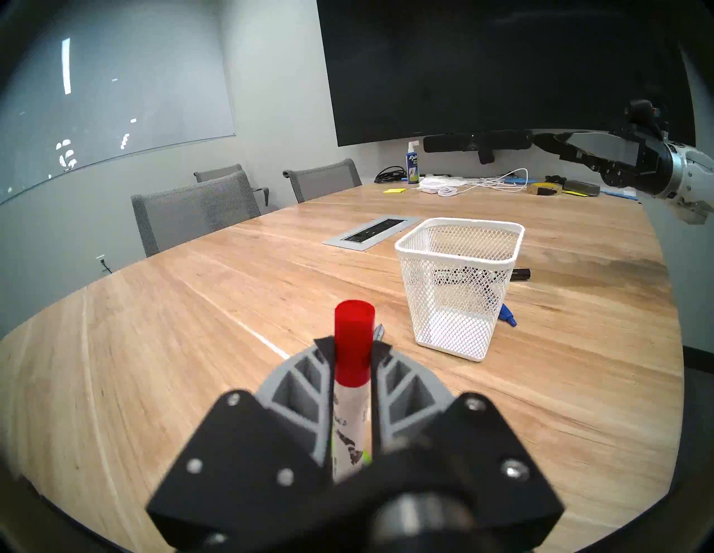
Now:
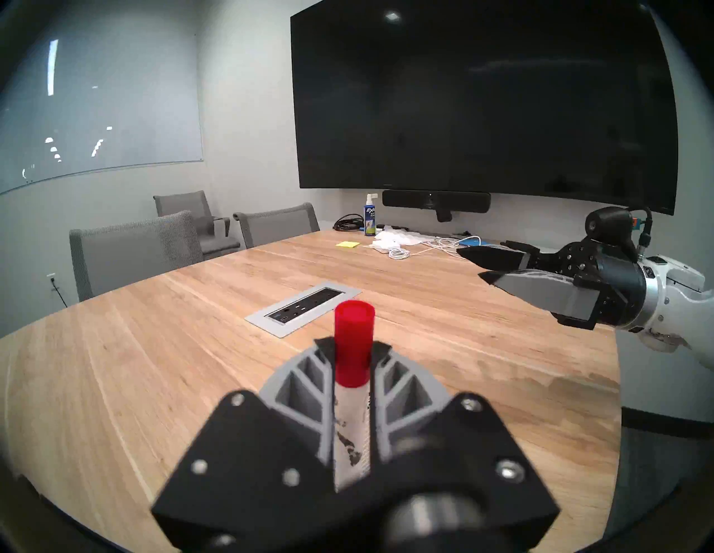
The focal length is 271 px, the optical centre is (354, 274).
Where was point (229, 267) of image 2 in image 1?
[290, 215]
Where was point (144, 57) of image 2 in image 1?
[168, 40]
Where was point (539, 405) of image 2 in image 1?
[603, 275]
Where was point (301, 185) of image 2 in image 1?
[339, 143]
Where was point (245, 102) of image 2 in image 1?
[273, 71]
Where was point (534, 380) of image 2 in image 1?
[595, 262]
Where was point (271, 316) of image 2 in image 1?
[346, 239]
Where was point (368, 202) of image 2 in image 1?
[410, 150]
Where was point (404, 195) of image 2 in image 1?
[446, 139]
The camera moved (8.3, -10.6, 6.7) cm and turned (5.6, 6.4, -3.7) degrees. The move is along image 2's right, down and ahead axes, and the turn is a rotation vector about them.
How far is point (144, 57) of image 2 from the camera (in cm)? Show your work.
In image 1: (168, 40)
Lens distortion: too large to triangulate
Depth by eye ≈ 169.3 cm
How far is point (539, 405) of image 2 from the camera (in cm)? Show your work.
In image 1: (603, 275)
Lens distortion: too large to triangulate
Depth by eye ≈ 30.5 cm
